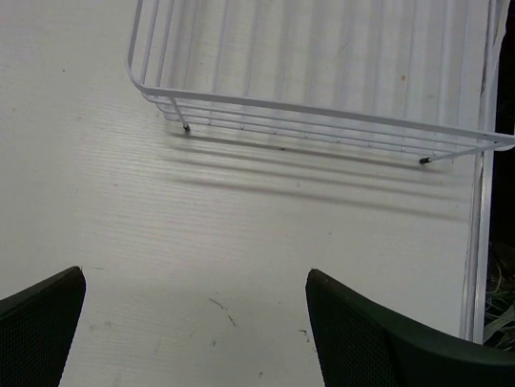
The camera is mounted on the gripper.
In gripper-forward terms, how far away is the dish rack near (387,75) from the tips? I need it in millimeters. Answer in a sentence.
The approach depth from the fingertips to the dish rack near (387,75) is about 277 mm.
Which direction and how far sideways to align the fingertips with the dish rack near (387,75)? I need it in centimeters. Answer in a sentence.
The side-to-side move that centers the gripper on the dish rack near (387,75) is 18.1 cm right.
